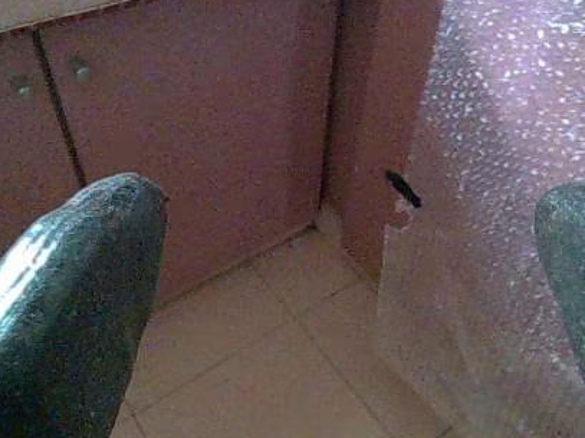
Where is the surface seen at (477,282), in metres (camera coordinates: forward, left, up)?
(0.562, -0.182, -0.062)

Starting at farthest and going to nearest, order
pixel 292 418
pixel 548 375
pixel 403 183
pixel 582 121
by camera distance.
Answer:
1. pixel 292 418
2. pixel 403 183
3. pixel 548 375
4. pixel 582 121

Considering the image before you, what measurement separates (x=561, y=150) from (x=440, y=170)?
0.14 m

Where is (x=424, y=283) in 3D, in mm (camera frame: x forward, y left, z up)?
(663, -152, -74)

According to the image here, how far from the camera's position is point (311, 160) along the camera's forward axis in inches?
35.45

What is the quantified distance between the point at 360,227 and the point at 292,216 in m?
0.13

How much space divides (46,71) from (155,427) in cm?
54.4

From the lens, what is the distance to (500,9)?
418 mm

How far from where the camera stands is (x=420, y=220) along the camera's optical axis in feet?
2.02

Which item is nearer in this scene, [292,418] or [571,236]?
[571,236]

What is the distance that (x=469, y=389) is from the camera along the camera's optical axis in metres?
0.69

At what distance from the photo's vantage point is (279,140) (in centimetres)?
82.5

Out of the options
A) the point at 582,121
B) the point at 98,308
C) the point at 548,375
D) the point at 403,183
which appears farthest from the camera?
the point at 403,183

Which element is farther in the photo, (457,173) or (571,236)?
(457,173)

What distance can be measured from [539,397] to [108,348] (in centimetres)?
57.1

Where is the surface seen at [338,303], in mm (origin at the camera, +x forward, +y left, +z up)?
(975, -76, -141)

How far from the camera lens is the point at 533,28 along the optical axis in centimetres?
40.0

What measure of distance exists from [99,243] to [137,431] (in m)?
0.86

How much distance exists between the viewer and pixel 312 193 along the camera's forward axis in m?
0.96

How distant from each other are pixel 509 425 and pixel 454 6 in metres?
0.47

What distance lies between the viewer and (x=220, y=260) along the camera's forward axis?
94.0 centimetres

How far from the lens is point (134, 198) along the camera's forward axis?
0.285 feet
